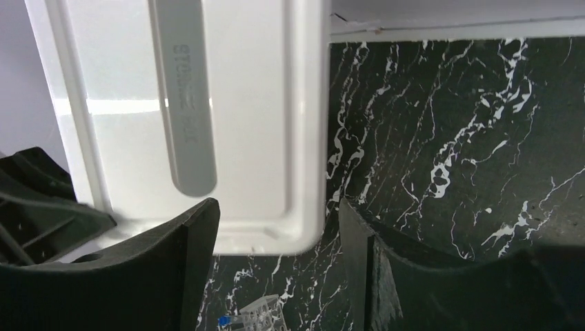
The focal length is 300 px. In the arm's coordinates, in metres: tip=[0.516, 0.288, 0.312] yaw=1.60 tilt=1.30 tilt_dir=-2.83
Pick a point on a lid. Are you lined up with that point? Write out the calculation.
Lid: at (207, 103)
Going straight down, the gripper lands at: (462, 234)
Gap right in the image ≈ -0.074 m
Gap up in the image ≈ 0.085 m
Image right, in the arm's axes = (cos(yaw), sin(yaw)) = (cos(1.60), sin(1.60)) = (-0.029, 1.000)
Image up, in the arm's axes = (-sin(yaw), cos(yaw)) = (-1.000, -0.029)
Move = gap right · image right + gap up · image up = -0.074 · (-0.029, 1.000) + 0.085 · (-1.000, -0.029) = (-0.083, -0.076) m
Target = tip + move = (0.516, 0.288) + (-0.083, -0.076) = (0.433, 0.212) m
Length of the move = √((-0.083)² + (-0.076)²) = 0.113 m
Lined up (within 0.02 m)? 0.113 ≥ 0.02, so no
